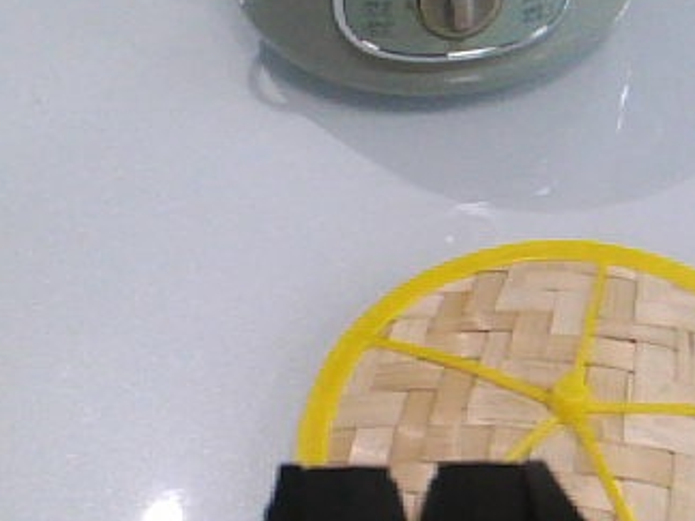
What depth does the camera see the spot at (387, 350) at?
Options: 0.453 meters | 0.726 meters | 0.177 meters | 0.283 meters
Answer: 0.453 meters
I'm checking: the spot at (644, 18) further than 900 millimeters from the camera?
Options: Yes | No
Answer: No
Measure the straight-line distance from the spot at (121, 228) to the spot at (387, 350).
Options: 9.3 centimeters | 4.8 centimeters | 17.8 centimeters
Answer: 17.8 centimeters
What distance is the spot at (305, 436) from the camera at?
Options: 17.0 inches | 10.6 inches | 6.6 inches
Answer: 17.0 inches
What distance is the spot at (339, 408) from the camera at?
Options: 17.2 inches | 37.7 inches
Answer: 17.2 inches
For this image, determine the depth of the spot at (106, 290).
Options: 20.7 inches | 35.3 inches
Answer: 20.7 inches
